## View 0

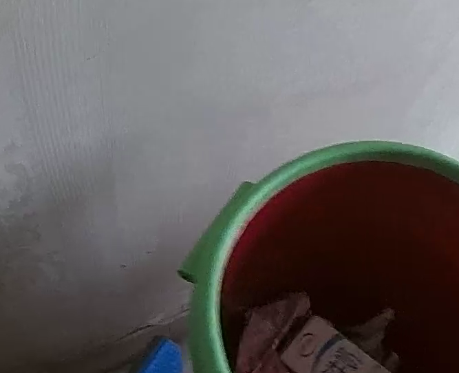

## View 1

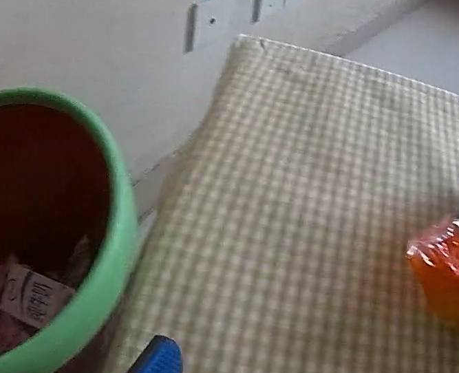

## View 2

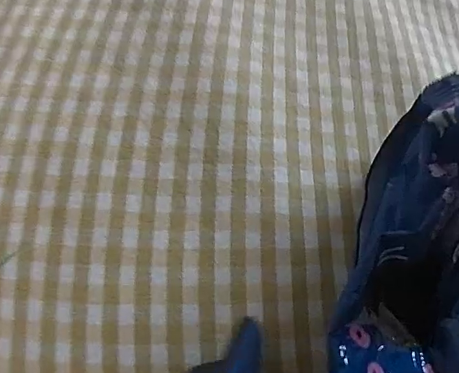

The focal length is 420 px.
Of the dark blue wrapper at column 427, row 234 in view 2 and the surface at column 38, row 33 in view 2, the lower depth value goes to the dark blue wrapper at column 427, row 234 in view 2.
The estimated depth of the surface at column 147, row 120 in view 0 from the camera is 30 cm.
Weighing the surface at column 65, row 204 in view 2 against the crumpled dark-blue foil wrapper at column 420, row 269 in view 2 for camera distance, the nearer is the crumpled dark-blue foil wrapper at column 420, row 269 in view 2.
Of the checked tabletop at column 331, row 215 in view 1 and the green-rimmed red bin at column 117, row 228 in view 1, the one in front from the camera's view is the green-rimmed red bin.
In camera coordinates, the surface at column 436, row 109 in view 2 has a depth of 10 cm.
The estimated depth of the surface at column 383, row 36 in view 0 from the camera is 33 cm.
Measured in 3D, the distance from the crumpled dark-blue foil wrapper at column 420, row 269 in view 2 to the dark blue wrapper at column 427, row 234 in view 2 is 1 cm.
